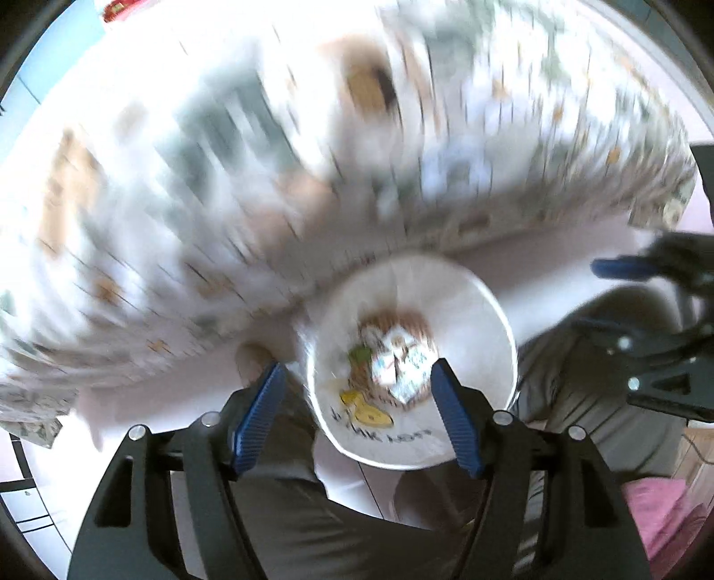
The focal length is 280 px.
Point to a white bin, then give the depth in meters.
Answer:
(464,308), 0.358 meters

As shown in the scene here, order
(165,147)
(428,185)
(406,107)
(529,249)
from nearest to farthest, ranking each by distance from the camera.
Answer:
(165,147)
(406,107)
(428,185)
(529,249)

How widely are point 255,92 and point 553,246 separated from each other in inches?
31.44

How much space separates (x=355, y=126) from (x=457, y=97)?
0.057 m

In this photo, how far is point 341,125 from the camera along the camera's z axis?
9.6 cm

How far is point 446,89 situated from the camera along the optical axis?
9.8 centimetres

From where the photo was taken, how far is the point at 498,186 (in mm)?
146

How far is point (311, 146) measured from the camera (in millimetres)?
98

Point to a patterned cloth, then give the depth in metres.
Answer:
(223,179), 0.094 metres

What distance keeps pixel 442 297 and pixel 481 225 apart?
6.83 inches

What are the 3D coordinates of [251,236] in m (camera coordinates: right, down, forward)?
(-0.049, -0.027, 0.115)

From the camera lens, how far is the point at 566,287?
598 mm

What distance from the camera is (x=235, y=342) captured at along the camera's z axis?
0.563m

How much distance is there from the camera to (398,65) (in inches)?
3.45

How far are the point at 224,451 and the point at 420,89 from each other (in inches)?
6.21

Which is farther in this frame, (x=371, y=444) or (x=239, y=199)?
(x=371, y=444)

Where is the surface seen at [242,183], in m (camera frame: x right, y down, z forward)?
(-0.048, -0.047, 0.097)

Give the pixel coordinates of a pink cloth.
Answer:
[661, 513]

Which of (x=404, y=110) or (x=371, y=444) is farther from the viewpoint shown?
(x=371, y=444)

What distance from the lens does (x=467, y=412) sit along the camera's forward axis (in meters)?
0.079
